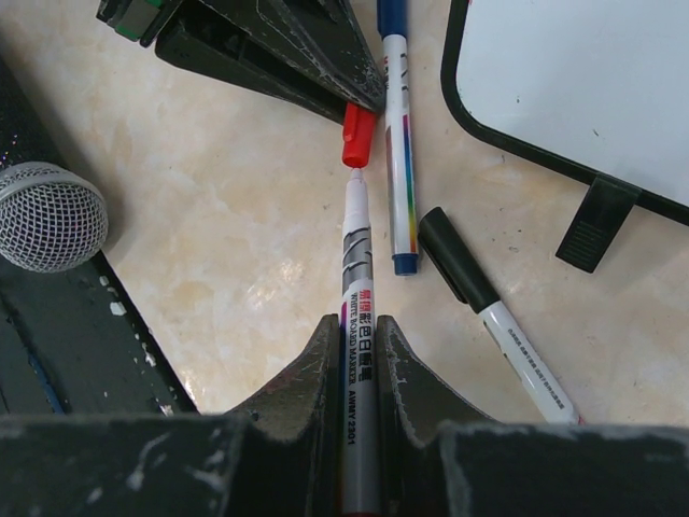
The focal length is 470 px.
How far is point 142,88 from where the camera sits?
26.2 cm

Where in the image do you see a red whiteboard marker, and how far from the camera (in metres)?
(357,270), 0.142 metres

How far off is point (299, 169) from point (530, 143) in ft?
0.338

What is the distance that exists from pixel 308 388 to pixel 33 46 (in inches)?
12.98

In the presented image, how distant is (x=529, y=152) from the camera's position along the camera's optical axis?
0.496 ft

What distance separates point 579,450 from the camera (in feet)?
0.106

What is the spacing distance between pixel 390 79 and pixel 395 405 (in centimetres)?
15.1

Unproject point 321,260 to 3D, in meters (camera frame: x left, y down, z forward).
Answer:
(0.010, 0.001, 0.203)

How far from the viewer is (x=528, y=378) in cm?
15.5

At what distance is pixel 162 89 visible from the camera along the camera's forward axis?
256 mm

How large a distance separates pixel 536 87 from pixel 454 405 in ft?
0.351

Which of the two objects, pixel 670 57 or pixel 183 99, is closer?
pixel 670 57

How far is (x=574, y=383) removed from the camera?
0.512 ft

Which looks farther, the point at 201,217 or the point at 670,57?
the point at 201,217

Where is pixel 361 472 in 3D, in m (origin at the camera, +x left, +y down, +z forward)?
(-0.004, 0.045, 0.097)

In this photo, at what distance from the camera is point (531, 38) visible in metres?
0.132

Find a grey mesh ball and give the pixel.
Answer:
(42, 215)

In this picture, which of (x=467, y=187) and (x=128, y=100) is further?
(x=128, y=100)

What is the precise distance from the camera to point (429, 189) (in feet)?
0.614

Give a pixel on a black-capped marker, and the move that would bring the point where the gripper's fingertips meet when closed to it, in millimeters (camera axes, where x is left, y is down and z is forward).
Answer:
(490, 312), offset (-45, -2, 13)

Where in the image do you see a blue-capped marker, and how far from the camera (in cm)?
(398, 141), 18.5 cm
